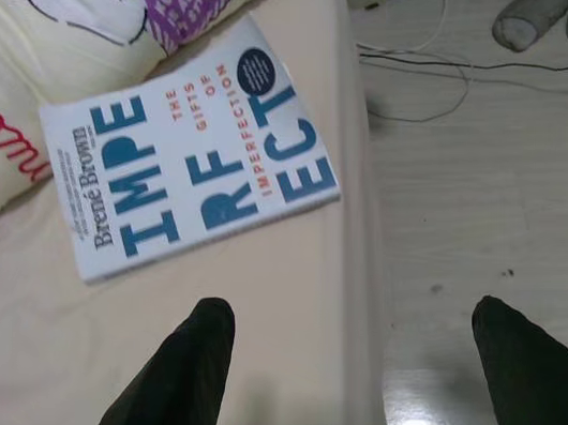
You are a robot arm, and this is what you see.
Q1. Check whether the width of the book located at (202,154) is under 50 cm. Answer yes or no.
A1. Yes

